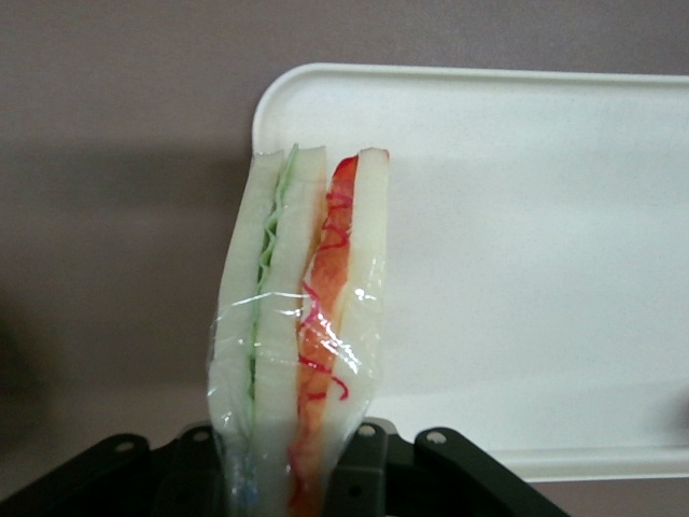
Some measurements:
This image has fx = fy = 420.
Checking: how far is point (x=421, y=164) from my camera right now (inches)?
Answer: 9.0 inches
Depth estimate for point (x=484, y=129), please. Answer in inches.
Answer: 8.8 inches
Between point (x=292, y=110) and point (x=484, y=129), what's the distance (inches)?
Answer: 4.0 inches
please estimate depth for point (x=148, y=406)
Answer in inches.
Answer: 10.9 inches
